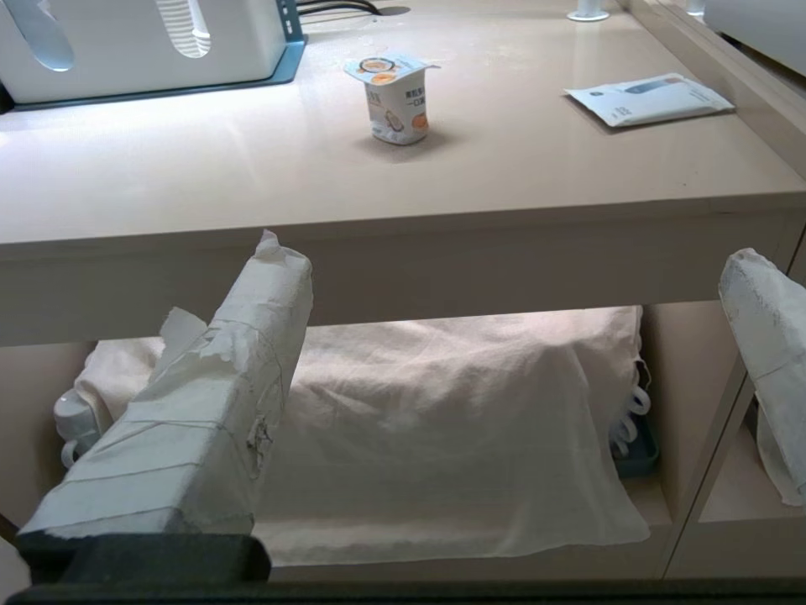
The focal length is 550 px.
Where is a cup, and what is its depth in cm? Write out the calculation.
Location: (395, 99)
Opposite edges: (384, 142), (387, 54)
Apparent size = √((387 − 384)² + (142 − 54)²) = 88 px
Physical size ≈ 7.1 cm
Depth = focal length × physical size / apparent size = 550 × 7.1 / 88 = 44.4 cm
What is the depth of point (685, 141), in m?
0.439
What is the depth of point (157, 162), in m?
0.461
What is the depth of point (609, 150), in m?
0.433
